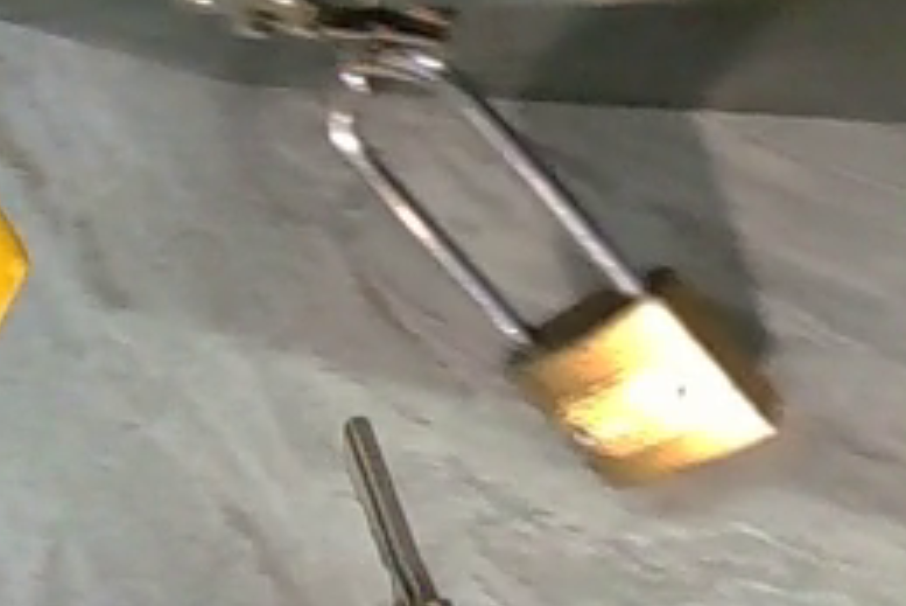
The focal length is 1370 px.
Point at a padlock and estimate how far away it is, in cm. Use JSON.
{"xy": [638, 373], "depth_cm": 18.2}
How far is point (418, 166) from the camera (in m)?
0.248
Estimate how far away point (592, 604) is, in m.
0.209
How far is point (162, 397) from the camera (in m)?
0.297
